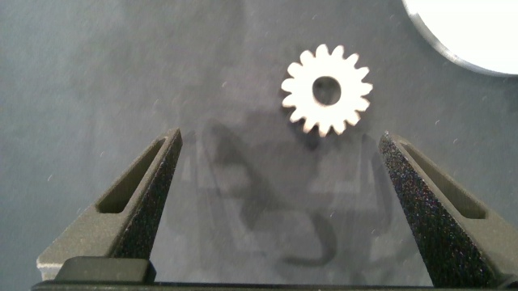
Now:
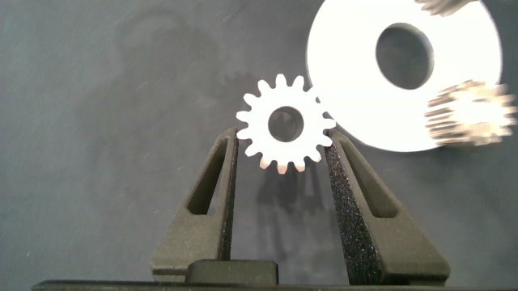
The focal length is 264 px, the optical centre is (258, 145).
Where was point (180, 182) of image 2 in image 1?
[225, 100]
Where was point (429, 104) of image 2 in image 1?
out of view
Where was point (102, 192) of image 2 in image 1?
[130, 108]
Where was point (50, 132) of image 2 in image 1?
[66, 30]
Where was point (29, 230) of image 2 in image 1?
[48, 149]
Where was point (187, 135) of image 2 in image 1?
[235, 41]
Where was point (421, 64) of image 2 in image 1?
out of view
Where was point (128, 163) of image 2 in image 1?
[161, 74]
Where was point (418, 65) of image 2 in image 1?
out of view
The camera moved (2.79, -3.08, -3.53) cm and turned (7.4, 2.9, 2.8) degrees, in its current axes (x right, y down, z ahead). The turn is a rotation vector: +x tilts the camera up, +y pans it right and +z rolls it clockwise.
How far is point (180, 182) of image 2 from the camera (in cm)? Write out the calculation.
Match in image 1: (225, 100)
Lens distortion: small
Corrected for the turn = (225, 100) rotated by (-7.4, -2.9, -2.8) degrees = (211, 136)
Disparity in y = 136 - 182 = -46 px
Pixels from centre = 136 - 145 = -9 px
Depth = (focal length * move down - pixels from centre * move ahead) / disparity = (264 * (-3.08) - (-9) * (-3.53)) / (-46) = (-813.12 - 31.77) / (-46) = -844.89 / (-46) = 18.4 cm
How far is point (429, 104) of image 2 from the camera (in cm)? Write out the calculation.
Match in image 1: out of view, so can't triangulate
Depth ≈ 18.6 cm
